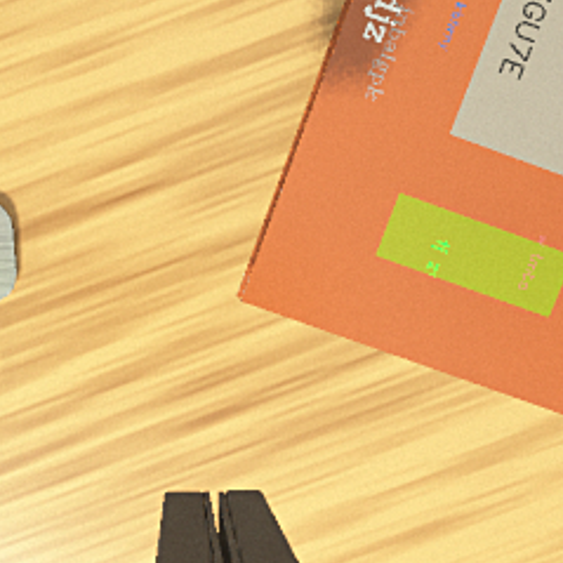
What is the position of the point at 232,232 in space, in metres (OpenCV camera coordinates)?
(-0.013, -0.012, 0.213)

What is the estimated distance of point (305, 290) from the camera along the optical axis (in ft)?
0.681

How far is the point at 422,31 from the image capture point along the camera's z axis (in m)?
0.206

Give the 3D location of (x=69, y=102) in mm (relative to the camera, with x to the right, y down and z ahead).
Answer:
(-51, -44, 203)

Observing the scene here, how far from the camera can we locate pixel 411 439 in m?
0.226

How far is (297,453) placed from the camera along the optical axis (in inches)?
8.73

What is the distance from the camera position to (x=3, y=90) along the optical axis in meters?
0.200

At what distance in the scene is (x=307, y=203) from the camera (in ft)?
0.674

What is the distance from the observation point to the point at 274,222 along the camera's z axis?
0.672 ft

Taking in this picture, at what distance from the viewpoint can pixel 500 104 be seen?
0.211 m

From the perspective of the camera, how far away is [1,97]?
200 mm
